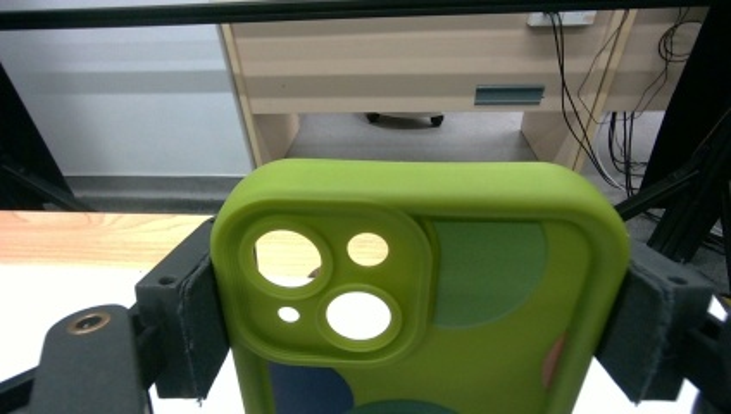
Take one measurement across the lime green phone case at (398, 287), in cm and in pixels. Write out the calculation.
True size ~ 8.0 cm
Edges: (219, 287), (618, 287)
Size in pixels = 618 - 219 = 399 px
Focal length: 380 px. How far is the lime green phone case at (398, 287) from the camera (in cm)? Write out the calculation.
Distance from the camera = focal length * true size / size in pixels = 380 * 8.0 / 399 = 7.6 cm
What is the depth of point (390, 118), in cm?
203.7
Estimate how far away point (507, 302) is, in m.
0.08
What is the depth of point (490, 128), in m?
1.90
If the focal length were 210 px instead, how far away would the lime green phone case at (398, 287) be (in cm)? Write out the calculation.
Distance from the camera = focal length * true size / size in pixels = 210 * 8.0 / 399 = 4.2 cm
